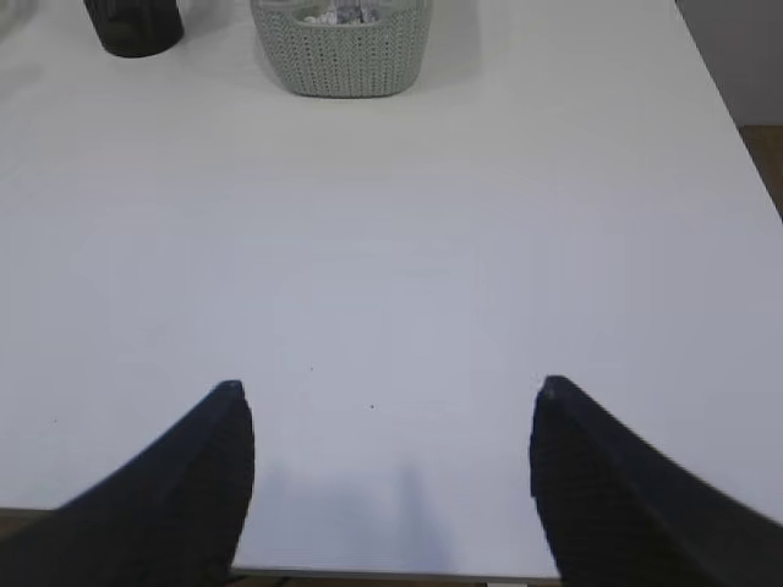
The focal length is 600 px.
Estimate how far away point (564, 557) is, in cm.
10.2
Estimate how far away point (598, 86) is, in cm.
54.1
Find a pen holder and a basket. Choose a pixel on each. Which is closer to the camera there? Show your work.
Pen holder: pixel (131, 27), depth ~ 55.2 cm
Basket: pixel (371, 60), depth ~ 49.5 cm
Depths: 49.5 < 55.2
Answer: basket
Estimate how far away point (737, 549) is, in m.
0.065
